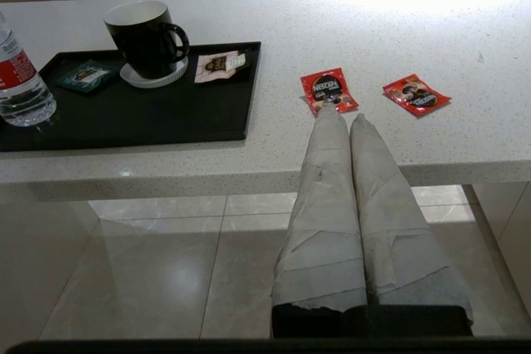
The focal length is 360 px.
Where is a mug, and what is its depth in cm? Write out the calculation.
Location: (142, 30)
Edges: (122, 54), (170, 20)
Size in pixels = √((170 − 122)² + (54 − 20)²) = 59 px
Physical size ≈ 8.8 cm
Depth = focal length × physical size ÷ size in pixels = 360 × 8.8 ÷ 59 = 53.7 cm
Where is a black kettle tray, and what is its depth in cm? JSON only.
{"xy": [187, 111], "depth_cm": 51.0}
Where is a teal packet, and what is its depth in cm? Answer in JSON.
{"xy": [93, 73], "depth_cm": 58.0}
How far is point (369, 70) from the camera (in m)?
0.580
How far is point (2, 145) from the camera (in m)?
0.453
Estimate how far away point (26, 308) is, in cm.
107.4
